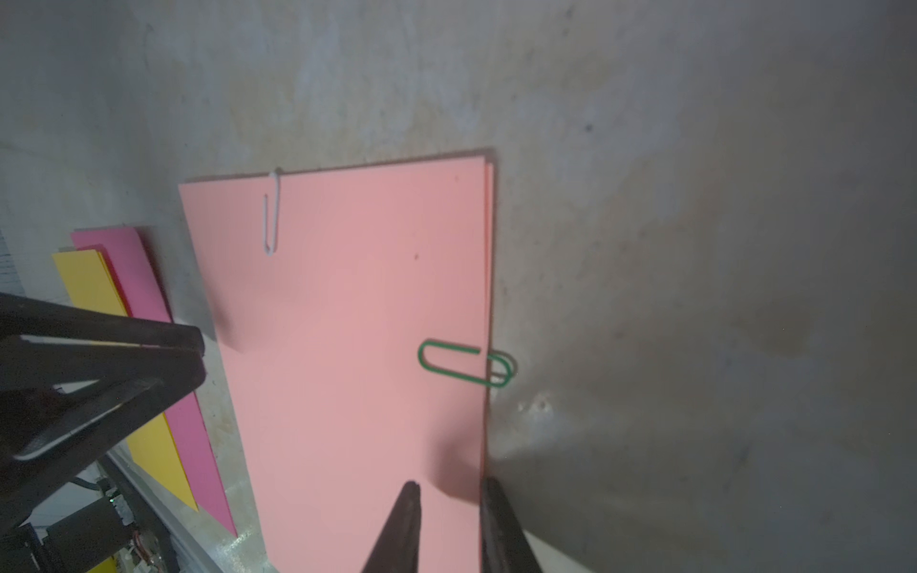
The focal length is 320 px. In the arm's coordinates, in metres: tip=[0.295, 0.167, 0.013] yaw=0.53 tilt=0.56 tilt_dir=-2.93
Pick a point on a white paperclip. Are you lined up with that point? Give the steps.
White paperclip: pixel (272, 214)
Where the gripper would land: (455, 488)
Error right in the picture ≈ -0.068 m
Error up in the picture ≈ 0.071 m
Picture right, in the arm's axes = (cos(yaw), sin(yaw)) = (cos(0.53), sin(0.53)) = (0.863, 0.506)
Picture up, in the arm's axes = (-sin(yaw), cos(yaw)) = (-0.506, 0.863)
Move = error right × picture right + error up × picture up = -0.068 × (0.863, 0.506) + 0.071 × (-0.506, 0.863) = (-0.095, 0.027) m
New position = tip + move = (0.295, 0.167) + (-0.095, 0.027) = (0.200, 0.194) m
Length of the move = √((-0.095)² + 0.027²) = 0.099 m
Lined up (within 0.02 m)? 0.099 ≥ 0.02, so no
